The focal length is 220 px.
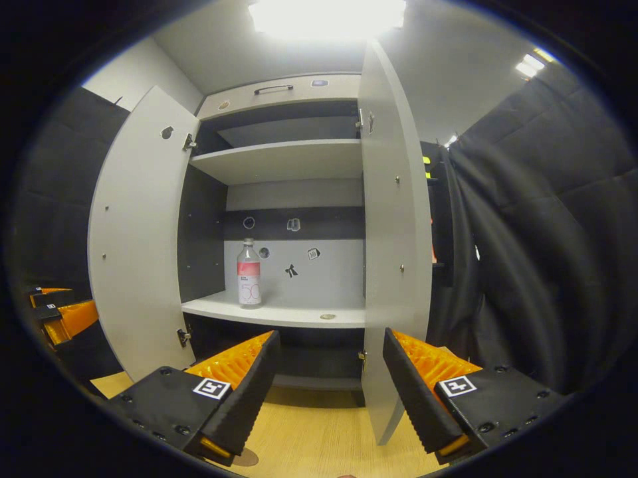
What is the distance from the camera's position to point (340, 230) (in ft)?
2.311

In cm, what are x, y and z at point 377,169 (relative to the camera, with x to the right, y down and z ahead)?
(9.1, -12.6, 31.4)

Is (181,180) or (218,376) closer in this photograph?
(218,376)

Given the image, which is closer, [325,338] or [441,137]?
[325,338]

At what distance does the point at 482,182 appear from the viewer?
842 mm

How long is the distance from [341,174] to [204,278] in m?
0.588

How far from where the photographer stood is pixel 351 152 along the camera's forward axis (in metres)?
0.506

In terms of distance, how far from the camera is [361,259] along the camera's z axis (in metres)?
0.692

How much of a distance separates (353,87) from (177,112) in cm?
48.9

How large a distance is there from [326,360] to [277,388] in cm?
20.5

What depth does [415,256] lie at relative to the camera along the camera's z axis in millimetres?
167

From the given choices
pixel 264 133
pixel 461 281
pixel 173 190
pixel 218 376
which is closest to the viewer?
pixel 218 376

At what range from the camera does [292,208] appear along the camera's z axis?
28.41 inches

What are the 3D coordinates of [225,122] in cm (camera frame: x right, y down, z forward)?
(-30.2, -42.1, 53.7)

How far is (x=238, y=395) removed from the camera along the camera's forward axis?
0.208ft

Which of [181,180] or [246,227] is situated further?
[246,227]

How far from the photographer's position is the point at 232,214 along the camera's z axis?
729 millimetres

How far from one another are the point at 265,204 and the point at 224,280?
1.144 ft

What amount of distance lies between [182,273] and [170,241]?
0.368ft

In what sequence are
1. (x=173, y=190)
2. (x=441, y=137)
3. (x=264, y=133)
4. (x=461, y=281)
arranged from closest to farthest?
(x=173, y=190), (x=264, y=133), (x=461, y=281), (x=441, y=137)

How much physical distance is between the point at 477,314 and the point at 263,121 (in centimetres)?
136.8

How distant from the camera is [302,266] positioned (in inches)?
27.83

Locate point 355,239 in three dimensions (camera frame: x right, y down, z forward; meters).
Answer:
(0.122, 0.001, 0.698)
